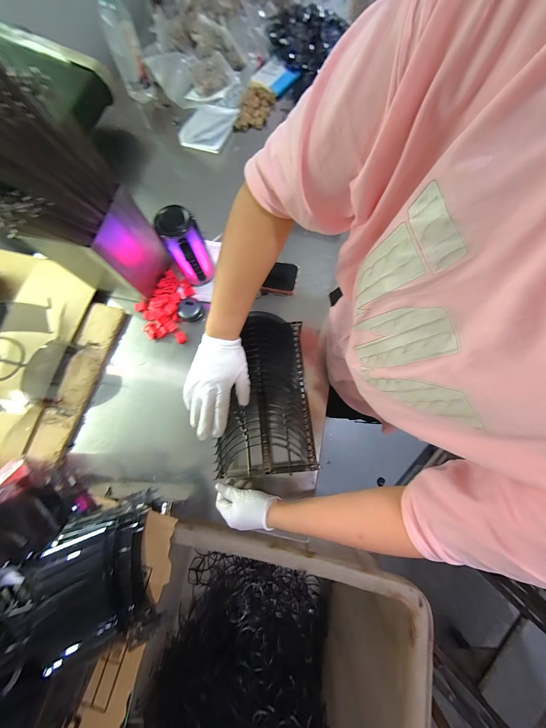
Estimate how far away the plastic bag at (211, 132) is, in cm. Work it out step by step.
Opposite edges: (185, 121), (231, 133)
Actual size ≈ 15.0 cm
Apparent size = √((231 − 185)² + (133 − 121)²) = 48 px
Focal length ≈ 240 px
Depth = focal length × actual size / apparent size = 240 × 15.0 / 48 = 75.0 cm
